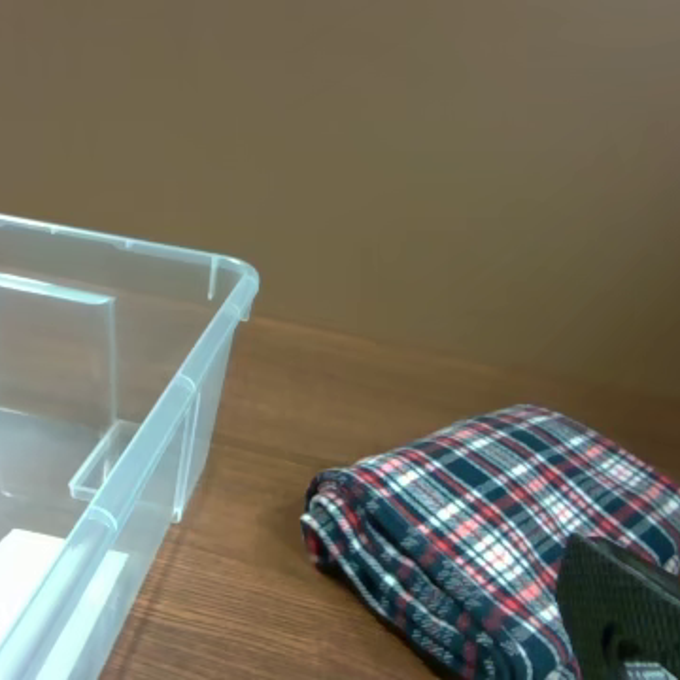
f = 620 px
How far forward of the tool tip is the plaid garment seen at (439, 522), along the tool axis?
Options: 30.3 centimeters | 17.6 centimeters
17.6 centimeters
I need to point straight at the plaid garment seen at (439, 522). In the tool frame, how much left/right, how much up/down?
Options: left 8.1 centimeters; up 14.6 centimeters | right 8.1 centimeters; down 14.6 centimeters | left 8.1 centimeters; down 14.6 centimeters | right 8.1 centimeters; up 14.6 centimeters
right 8.1 centimeters; down 14.6 centimeters
